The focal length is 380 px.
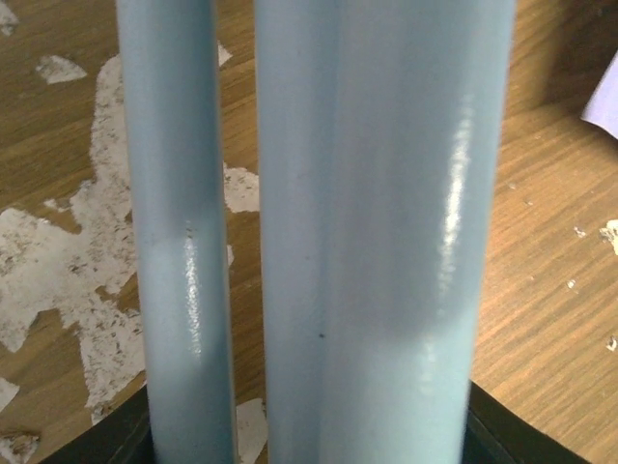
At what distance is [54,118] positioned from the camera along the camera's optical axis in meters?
0.10

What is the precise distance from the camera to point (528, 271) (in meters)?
0.12

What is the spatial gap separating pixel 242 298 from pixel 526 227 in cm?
9.5

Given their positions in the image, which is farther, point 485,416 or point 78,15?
point 78,15

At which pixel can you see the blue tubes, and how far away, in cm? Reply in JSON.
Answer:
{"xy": [386, 243], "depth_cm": 4.9}

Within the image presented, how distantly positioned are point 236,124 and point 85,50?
4.2cm

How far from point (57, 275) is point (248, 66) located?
0.247 feet

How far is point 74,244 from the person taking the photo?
0.10 metres

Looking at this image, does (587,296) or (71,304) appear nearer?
(71,304)

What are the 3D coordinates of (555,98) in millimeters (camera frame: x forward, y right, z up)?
(128, 85, 47)

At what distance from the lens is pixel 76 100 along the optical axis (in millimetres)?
96

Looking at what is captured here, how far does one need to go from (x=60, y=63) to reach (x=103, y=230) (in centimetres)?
4.4

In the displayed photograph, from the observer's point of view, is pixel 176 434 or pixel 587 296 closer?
pixel 176 434

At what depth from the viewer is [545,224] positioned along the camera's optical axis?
12.6cm

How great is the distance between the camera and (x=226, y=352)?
6.6 cm

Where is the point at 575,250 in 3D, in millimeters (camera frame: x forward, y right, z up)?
(129, 92, -5)

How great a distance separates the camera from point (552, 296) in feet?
0.42

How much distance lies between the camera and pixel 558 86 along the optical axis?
12.8cm
